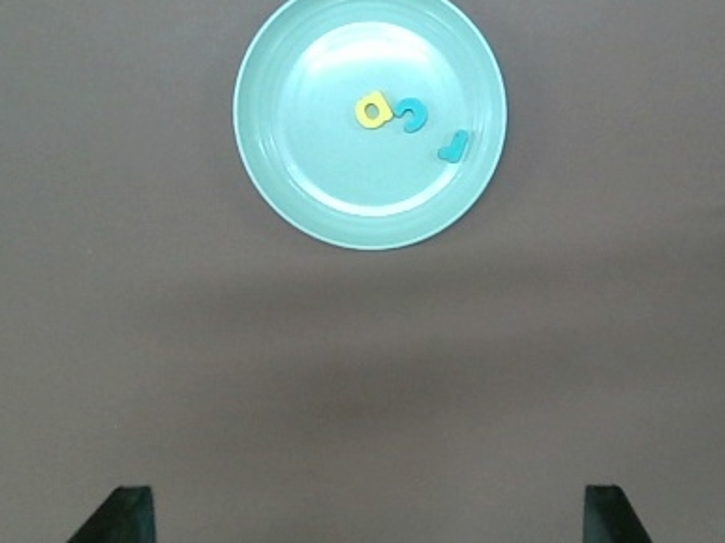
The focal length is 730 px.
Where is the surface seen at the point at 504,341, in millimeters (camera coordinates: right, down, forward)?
(114, 55, 583)

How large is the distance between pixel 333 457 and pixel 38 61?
38.2cm

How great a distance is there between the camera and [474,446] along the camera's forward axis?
23.74 inches

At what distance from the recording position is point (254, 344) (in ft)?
1.939

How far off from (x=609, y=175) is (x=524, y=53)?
115mm

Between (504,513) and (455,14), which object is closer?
(455,14)

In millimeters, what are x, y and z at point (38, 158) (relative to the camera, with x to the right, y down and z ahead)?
(-244, -86, 564)

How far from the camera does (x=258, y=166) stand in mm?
538

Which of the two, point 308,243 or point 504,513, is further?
point 504,513

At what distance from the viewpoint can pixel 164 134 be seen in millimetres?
557

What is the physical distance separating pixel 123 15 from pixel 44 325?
0.248 metres

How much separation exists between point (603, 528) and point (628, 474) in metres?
0.520

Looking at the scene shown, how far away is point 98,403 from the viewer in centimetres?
60.6

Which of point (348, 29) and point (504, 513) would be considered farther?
point (504, 513)

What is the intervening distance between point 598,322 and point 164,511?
0.388 m

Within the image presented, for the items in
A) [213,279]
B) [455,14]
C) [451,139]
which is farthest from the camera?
[213,279]

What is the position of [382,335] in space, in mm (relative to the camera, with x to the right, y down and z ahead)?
(17, 50, 585)

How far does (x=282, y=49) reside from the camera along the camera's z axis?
52.5 centimetres

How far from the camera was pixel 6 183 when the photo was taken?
56.9cm

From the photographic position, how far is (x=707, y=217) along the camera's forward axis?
55.6 centimetres

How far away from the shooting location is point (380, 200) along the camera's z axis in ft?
1.819

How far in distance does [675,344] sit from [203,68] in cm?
43.0

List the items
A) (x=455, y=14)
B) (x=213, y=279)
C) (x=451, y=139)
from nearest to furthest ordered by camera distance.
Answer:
(x=455, y=14), (x=451, y=139), (x=213, y=279)
